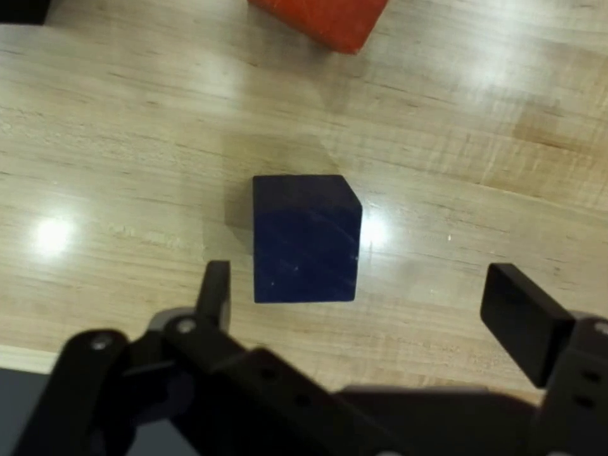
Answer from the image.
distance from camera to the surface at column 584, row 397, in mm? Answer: 88 mm
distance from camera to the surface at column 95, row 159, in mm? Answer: 241 mm
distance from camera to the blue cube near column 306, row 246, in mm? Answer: 221 mm
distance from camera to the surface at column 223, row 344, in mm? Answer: 104 mm
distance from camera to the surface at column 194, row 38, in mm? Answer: 225 mm
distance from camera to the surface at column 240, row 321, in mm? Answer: 291 mm
